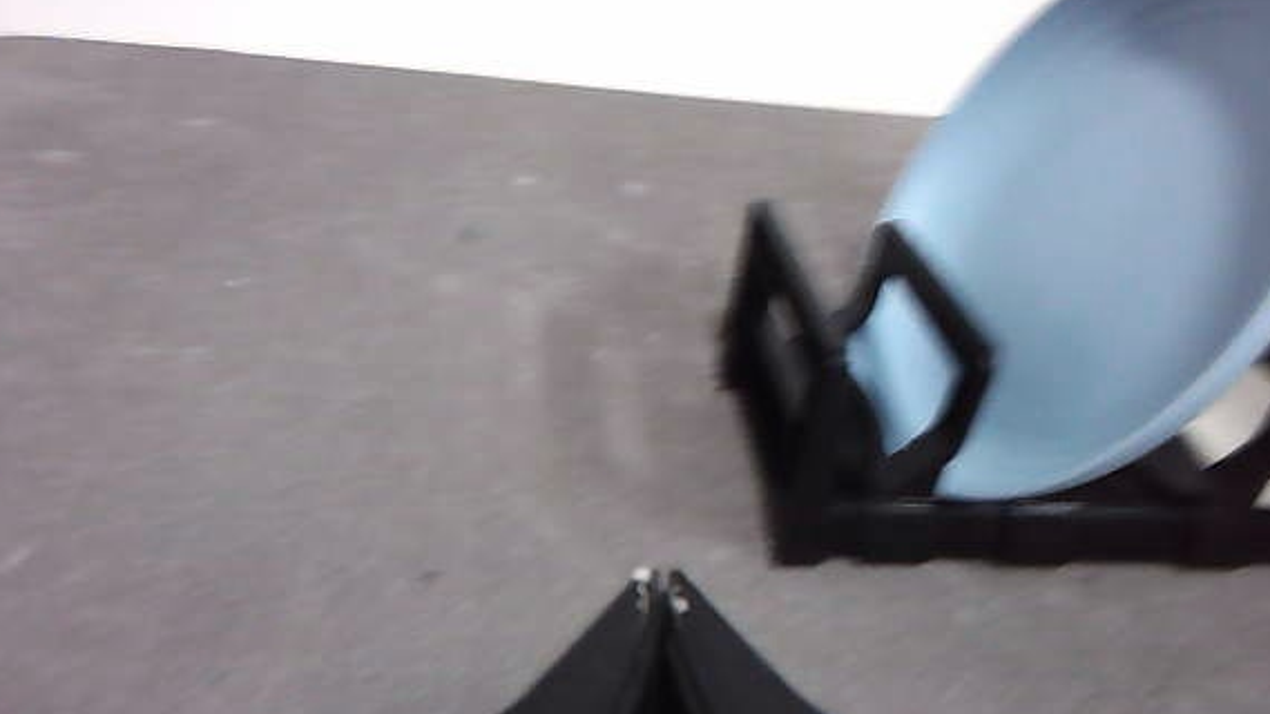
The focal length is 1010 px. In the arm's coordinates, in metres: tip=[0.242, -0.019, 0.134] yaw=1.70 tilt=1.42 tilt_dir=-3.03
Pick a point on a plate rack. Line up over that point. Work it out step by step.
Plate rack: pixel (822, 420)
Going straight down, the gripper lands: below the image
Gap right in the image ≈ 0.056 m
Gap up in the image ≈ 0.167 m
Image right, in the arm's axes = (cos(yaw), sin(yaw)) = (cos(1.70), sin(1.70)) = (-0.129, 0.992)
Image up, in the arm's axes = (-sin(yaw), cos(yaw)) = (-0.992, -0.129)
Move = gap right × image right + gap up × image up = 0.056 × (-0.129, 0.992) + 0.167 × (-0.992, -0.129) = (-0.173, 0.034) m
Target = tip + move = (0.242, -0.019) + (-0.173, 0.034) = (0.069, 0.015) m
Length of the move = √((-0.173)² + 0.034²) = 0.176 m
Lined up already (within 0.02 m)? 0.176 ≥ 0.02, so no
